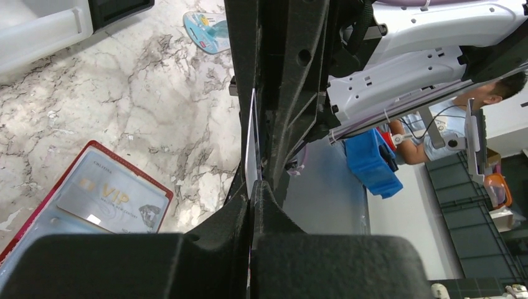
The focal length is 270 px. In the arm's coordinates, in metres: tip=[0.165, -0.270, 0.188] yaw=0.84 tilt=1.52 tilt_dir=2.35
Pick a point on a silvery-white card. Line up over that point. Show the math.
Silvery-white card: at (105, 195)
Where the gripper would land: (100, 245)
Gap right in the image ≈ -0.014 m
Gap up in the image ≈ 0.040 m
Image right, in the arm's axes = (cos(yaw), sin(yaw)) = (cos(0.84), sin(0.84)) = (0.667, 0.745)
Image up, in the arm's axes = (-sin(yaw), cos(yaw)) = (-0.745, 0.667)
Move = gap right * image right + gap up * image up = -0.014 * (0.667, 0.745) + 0.040 * (-0.745, 0.667) = (-0.039, 0.016) m
Target = tip + move = (0.165, -0.270) + (-0.039, 0.016) = (0.126, -0.254) m
Distance to move = sqrt((-0.039)^2 + 0.016^2) = 0.042 m
Lined up before moving (within 0.02 m)? 0.042 >= 0.02, so no
